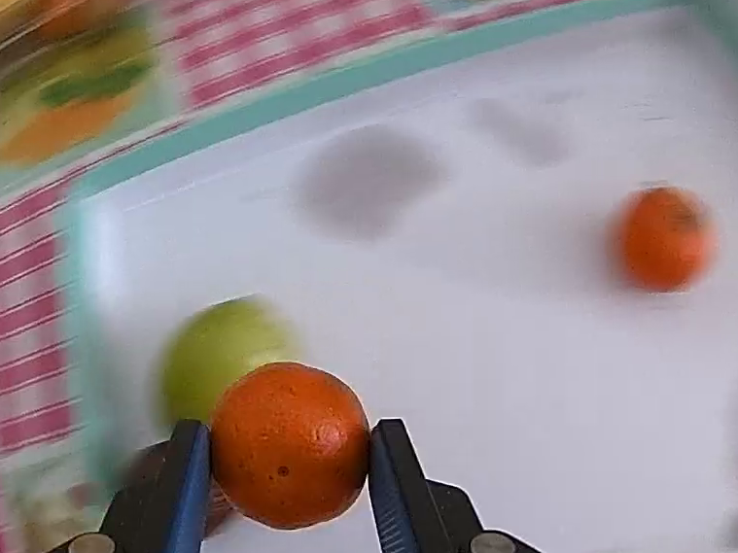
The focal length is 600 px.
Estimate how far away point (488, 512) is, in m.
0.173
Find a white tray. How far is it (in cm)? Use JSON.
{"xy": [530, 354], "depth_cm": 18.8}
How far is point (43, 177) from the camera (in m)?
0.272
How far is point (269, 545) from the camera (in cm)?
18.6
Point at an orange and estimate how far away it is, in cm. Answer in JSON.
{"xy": [287, 458], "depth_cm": 11.3}
